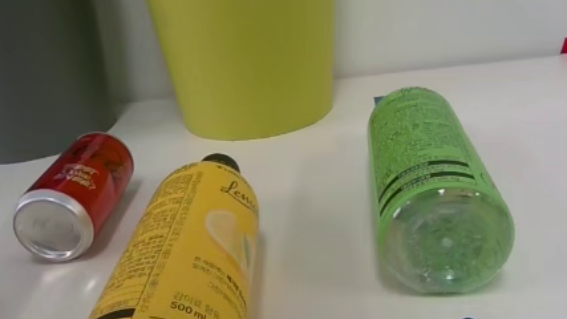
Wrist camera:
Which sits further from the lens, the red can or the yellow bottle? The red can
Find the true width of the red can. About 2.0 in
